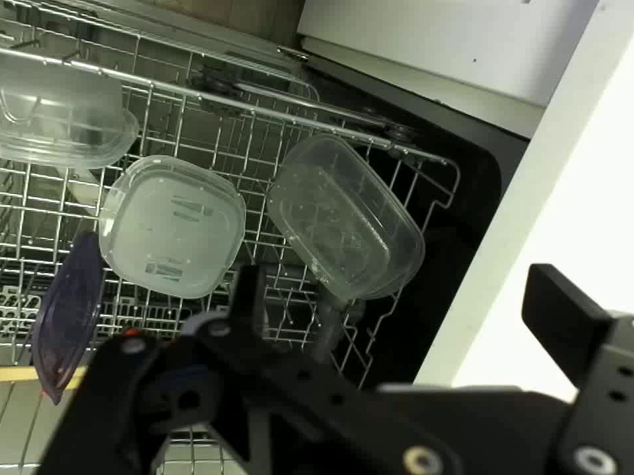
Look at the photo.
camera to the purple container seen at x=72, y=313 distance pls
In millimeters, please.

512 millimetres

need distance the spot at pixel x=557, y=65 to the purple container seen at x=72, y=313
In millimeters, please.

509 millimetres

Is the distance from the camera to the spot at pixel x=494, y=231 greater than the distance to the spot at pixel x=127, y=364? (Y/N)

Y

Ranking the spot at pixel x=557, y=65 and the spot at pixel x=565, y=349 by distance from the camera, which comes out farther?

the spot at pixel x=557, y=65

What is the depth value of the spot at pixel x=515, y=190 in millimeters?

349 millimetres

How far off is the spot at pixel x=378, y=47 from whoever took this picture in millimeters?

665 millimetres

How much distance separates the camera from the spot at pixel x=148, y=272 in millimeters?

553 millimetres

